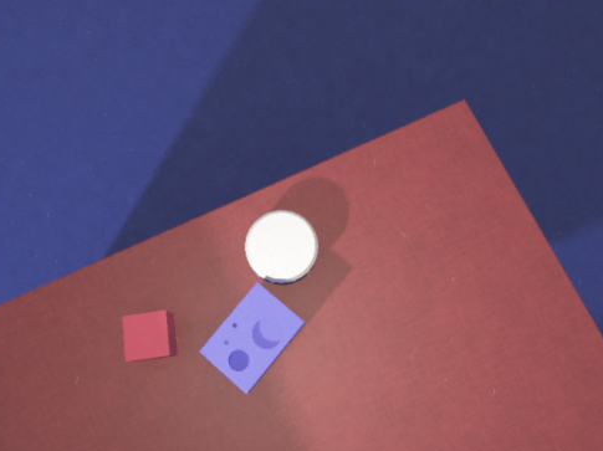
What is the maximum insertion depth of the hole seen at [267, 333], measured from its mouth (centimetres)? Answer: 0.6
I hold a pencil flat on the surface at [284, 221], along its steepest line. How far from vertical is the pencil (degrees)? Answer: 90
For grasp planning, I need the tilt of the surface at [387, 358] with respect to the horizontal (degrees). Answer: 0
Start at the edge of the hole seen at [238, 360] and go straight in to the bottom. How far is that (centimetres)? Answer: 1.3
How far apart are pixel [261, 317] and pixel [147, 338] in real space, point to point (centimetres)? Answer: 12.9
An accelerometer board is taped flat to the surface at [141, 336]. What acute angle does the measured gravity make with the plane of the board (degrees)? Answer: 90
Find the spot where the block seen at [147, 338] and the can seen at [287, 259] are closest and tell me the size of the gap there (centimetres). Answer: 10.7
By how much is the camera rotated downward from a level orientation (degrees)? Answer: 78
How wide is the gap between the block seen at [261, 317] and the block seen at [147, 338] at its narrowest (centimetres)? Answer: 3.3
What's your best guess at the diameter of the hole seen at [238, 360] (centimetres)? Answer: 2.3
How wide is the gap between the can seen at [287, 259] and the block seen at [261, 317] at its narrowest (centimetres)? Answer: 0.9
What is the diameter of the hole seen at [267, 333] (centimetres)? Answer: 3.3
